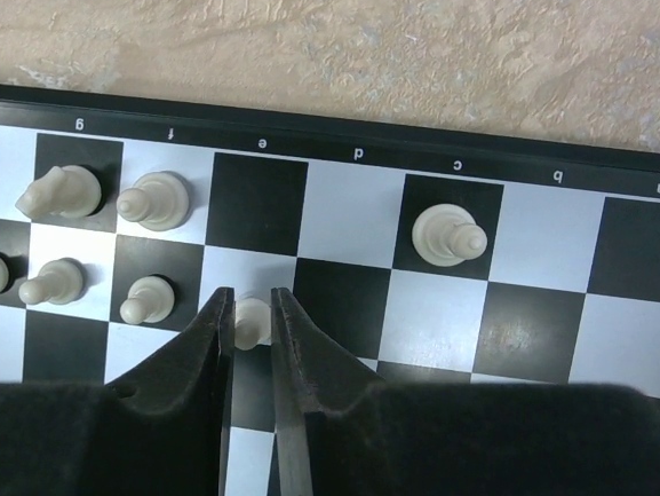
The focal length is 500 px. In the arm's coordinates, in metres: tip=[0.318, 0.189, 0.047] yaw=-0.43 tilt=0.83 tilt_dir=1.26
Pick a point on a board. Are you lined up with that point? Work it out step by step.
Board: pixel (589, 299)
Spot straight below the gripper: (260, 288)
Gap right in the picture ≈ 0.108 m
Gap up in the picture ≈ -0.002 m
Picture right, in the arm's axes = (cos(yaw), sin(yaw)) = (cos(-0.43), sin(-0.43)) = (0.909, -0.417)
Picture up, in the arm's axes = (-sin(yaw), cos(yaw)) = (0.417, 0.909)
Move = gap right × picture right + gap up × picture up = 0.108 × (0.909, -0.417) + (-0.002) × (0.417, 0.909) = (0.097, -0.047) m
New position = tip + move = (0.318, 0.189) + (0.097, -0.047) = (0.415, 0.142) m
Length of the move = √(0.097² + (-0.047)²) = 0.108 m
Lined up (within 0.02 m)? 0.108 ≥ 0.02, so no
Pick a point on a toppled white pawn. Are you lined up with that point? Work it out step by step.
Toppled white pawn: pixel (149, 305)
Spot straight below the gripper: (260, 288)
Gap right in the picture ≈ -0.035 m
Gap up in the picture ≈ -0.005 m
Picture right, in the arm's axes = (cos(yaw), sin(yaw)) = (cos(-0.43), sin(-0.43)) = (0.909, -0.417)
Picture up, in the arm's axes = (-sin(yaw), cos(yaw)) = (0.417, 0.909)
Move = gap right × picture right + gap up × picture up = -0.035 × (0.909, -0.417) + (-0.005) × (0.417, 0.909) = (-0.034, 0.010) m
New position = tip + move = (0.318, 0.189) + (-0.034, 0.010) = (0.284, 0.199) m
Length of the move = √((-0.034)² + 0.010²) = 0.035 m
Lined up (within 0.02 m)? 0.035 ≥ 0.02, so no
